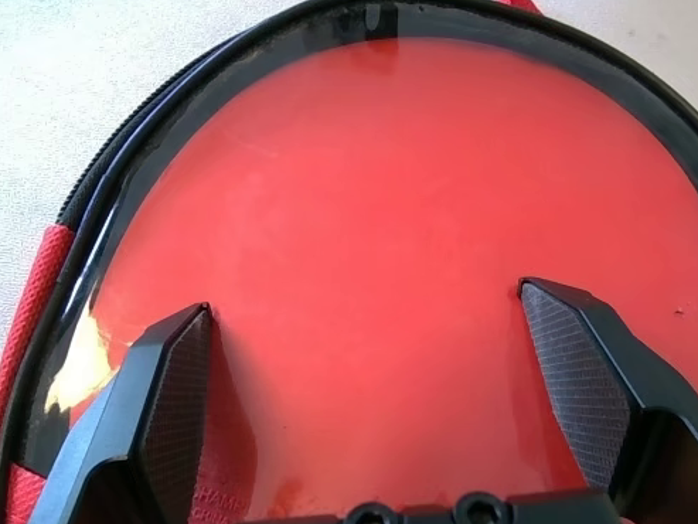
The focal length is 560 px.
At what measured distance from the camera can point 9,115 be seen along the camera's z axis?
0.165 m

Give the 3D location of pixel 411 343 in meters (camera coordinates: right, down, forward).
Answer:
(0.014, 0.019, 0.128)

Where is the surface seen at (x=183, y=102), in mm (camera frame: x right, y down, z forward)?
(-43, -42, 149)

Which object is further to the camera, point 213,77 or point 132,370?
point 213,77

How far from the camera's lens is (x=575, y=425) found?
0.337ft

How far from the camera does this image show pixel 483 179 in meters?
0.143

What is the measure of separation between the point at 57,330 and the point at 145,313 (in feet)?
0.067

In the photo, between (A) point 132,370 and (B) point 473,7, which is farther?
(B) point 473,7

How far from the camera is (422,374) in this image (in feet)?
0.411

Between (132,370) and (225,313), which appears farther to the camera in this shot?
(225,313)

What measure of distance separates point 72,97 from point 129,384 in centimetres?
11.4

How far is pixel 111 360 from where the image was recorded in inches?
4.91

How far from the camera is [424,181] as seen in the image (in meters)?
0.141

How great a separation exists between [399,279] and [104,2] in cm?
13.4

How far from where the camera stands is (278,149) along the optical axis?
0.144 m

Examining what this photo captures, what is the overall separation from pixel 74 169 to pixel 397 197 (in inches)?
3.61

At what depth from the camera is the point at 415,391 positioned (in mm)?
124

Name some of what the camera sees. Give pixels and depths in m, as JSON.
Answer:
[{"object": "ping-pong paddle", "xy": [391, 180], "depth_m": 0.141}]
